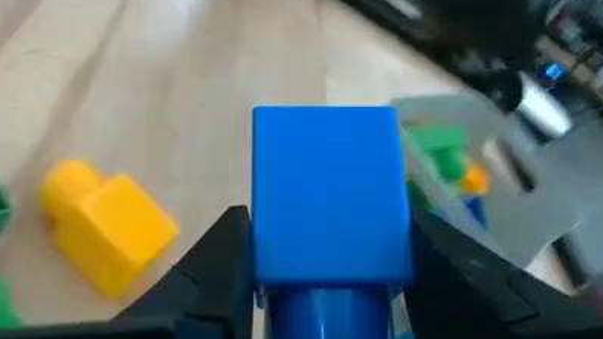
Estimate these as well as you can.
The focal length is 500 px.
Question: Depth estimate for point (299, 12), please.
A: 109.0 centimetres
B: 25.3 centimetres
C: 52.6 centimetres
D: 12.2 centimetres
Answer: C

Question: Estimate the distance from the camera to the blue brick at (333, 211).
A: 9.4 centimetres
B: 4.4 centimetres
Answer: A

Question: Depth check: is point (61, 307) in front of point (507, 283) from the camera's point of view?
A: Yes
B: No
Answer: B

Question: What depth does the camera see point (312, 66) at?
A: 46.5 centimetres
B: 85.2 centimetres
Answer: A

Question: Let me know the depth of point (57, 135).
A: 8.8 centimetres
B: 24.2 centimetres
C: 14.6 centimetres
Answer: B

